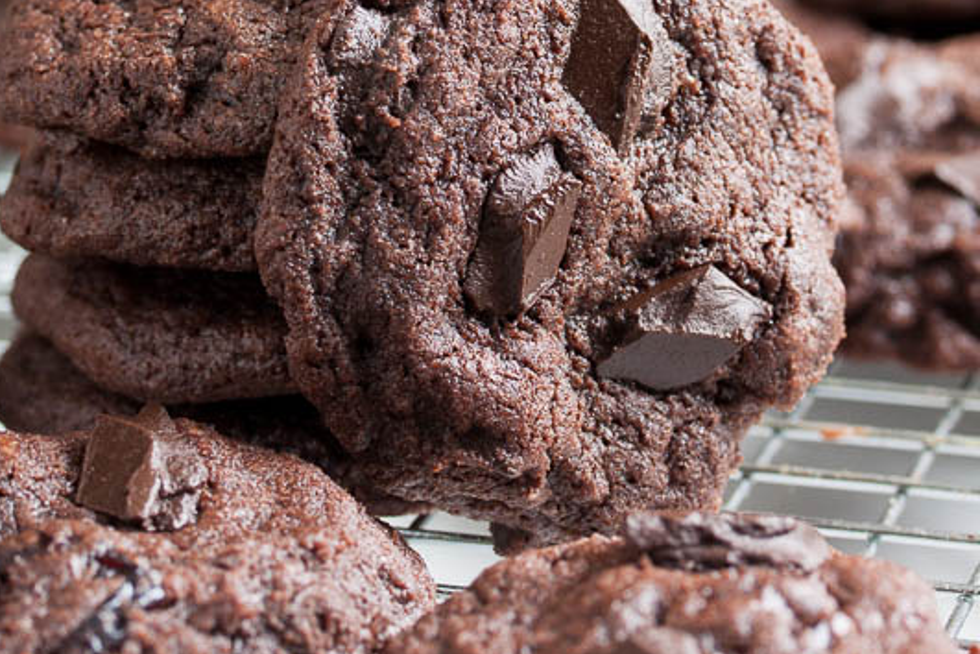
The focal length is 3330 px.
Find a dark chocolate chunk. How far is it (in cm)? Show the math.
Location: (726, 542)
Opposite edges: (622, 534), (829, 547)
Size in the image = sqrt((829 - 622)^2 + (547 - 534)^2) = 207 px
Actual size: about 2.1 cm
Distance from the camera = focal length * actual size / size in the image = 3330 * 2.1 / 207 = 33.8 cm
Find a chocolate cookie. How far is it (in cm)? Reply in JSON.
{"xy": [550, 211], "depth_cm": 35.4}
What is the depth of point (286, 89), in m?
0.354
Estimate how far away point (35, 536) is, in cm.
33.8
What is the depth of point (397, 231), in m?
0.349
